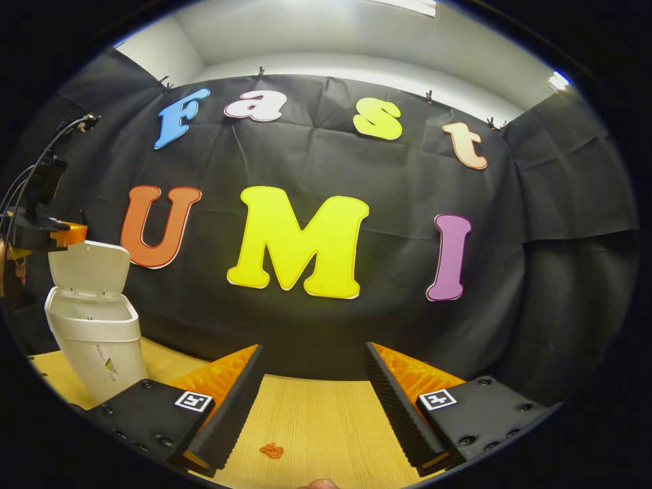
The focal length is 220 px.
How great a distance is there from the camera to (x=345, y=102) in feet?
2.077

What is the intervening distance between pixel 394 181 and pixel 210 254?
588 millimetres

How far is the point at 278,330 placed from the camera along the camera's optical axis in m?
0.555

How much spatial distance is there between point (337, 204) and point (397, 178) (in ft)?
0.716

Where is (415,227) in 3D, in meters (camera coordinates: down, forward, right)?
(-0.057, 0.605, 0.265)

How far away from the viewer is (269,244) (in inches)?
22.03

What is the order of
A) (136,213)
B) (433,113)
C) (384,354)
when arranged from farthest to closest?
(433,113)
(136,213)
(384,354)

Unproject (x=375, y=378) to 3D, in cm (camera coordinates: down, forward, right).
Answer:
(9.3, 10.8, 3.2)

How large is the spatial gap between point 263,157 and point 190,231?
0.325 m

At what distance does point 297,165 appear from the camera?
588mm

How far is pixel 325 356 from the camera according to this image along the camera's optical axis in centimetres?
57.3

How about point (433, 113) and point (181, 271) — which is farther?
point (433, 113)

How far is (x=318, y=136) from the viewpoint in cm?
60.6

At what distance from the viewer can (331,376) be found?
1.907 ft

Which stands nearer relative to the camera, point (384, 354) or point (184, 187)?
point (384, 354)

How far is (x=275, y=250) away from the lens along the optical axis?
56.0 cm

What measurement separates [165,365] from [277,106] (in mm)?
1056
